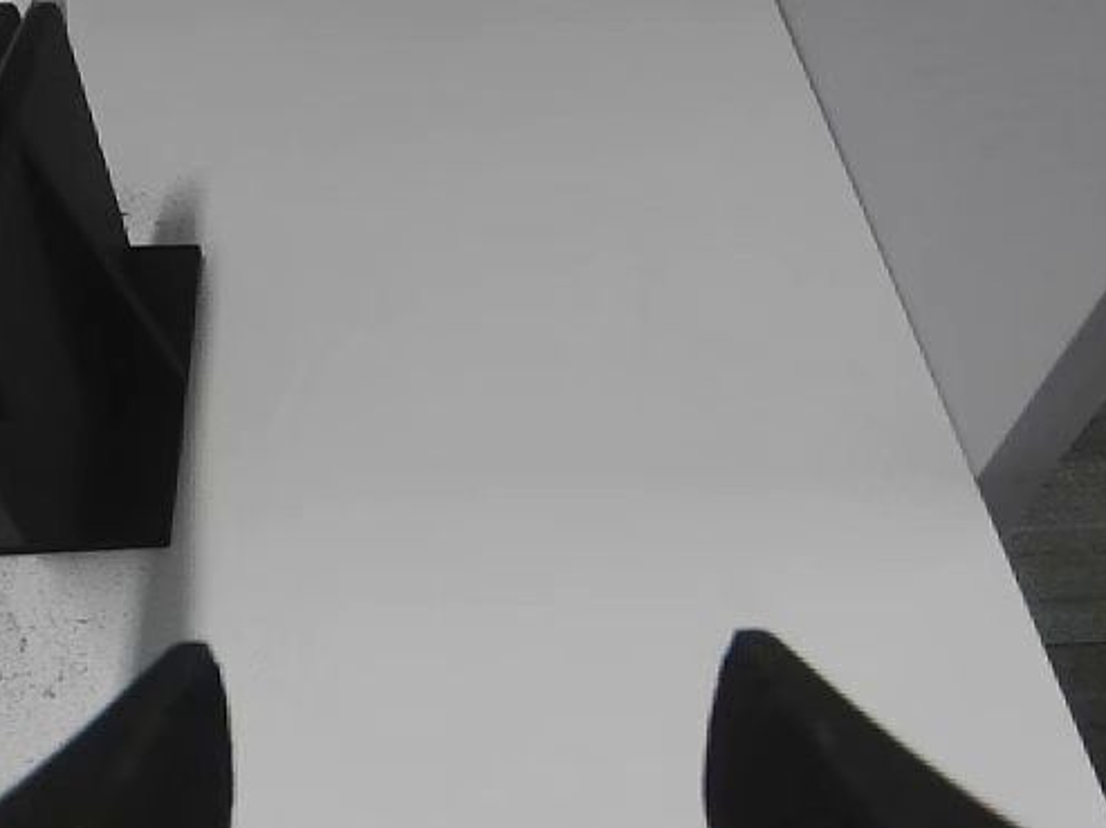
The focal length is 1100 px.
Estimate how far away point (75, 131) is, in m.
0.400
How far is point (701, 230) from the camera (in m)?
0.499
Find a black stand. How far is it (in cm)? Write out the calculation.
Position in the image: (61, 357)
Edges: (44, 550), (85, 99)
Apparent span = √((85 - 44)² + (550 - 99)²) = 453 px
Actual span ≈ 16.8 cm
Depth = focal length × actual span / apparent span = 1100 × 16.8 / 453 = 40.8 cm
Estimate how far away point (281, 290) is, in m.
0.471
